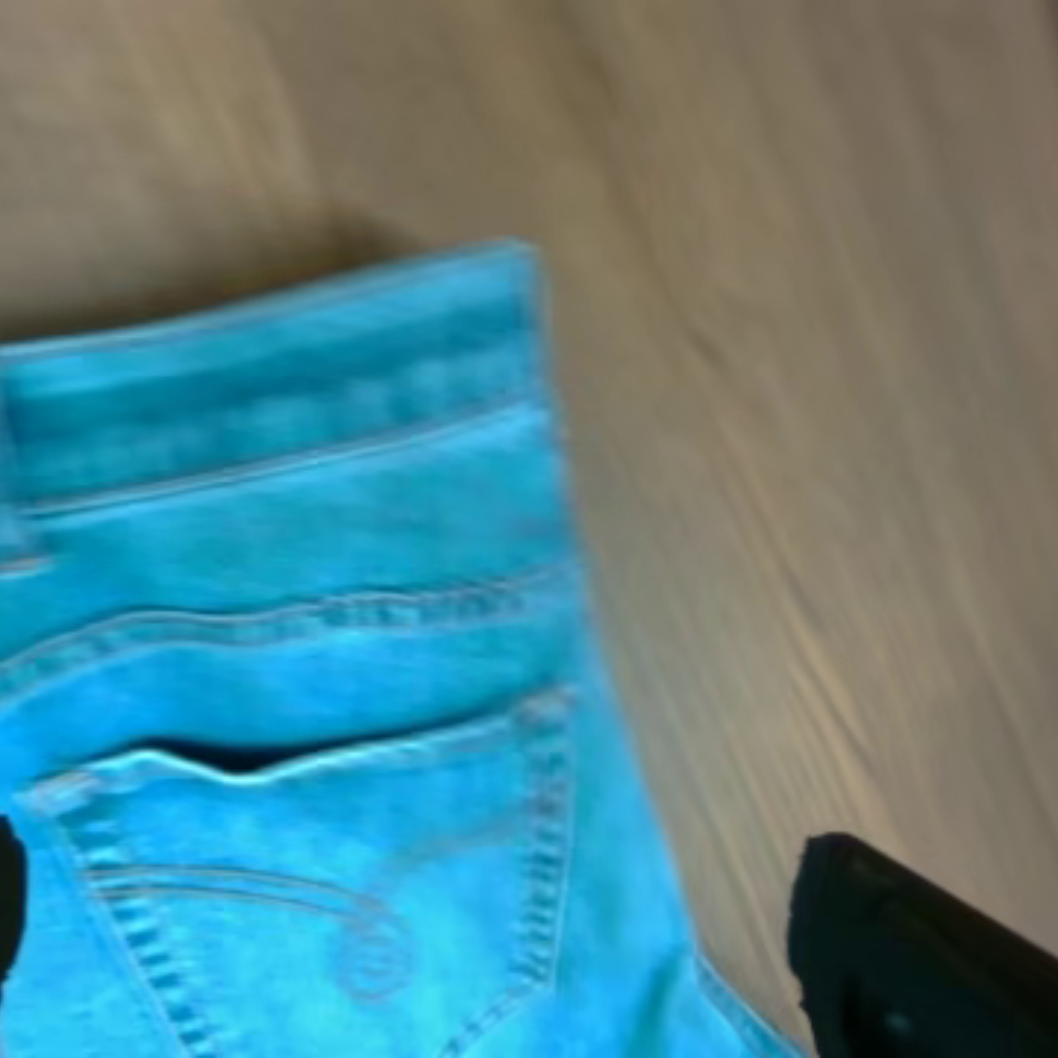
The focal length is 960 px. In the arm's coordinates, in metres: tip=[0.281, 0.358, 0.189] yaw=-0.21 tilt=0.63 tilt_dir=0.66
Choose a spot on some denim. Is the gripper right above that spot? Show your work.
Denim: pixel (271, 709)
Spot straight below the gripper: (119, 652)
Offset right in the image ≈ 0.045 m
Offset up in the image ≈ -0.019 m
Image right, in the arm's axes = (cos(yaw), sin(yaw)) = (cos(-0.21), sin(-0.21)) = (0.978, -0.208)
Image up, in the arm's axes = (-sin(yaw), cos(yaw)) = (0.208, 0.978)
Move = offset right * image right + offset up * image up = 0.045 * (0.978, -0.208) + (-0.019) * (0.208, 0.978) = (0.040, -0.028) m
Goal = tip + move = (0.281, 0.358) + (0.040, -0.028) = (0.321, 0.330) m
Distance to move = sqrt(0.040^2 + (-0.028)^2) = 0.049 m
Lined up (within 0.02 m)? 0.049 >= 0.02, so no
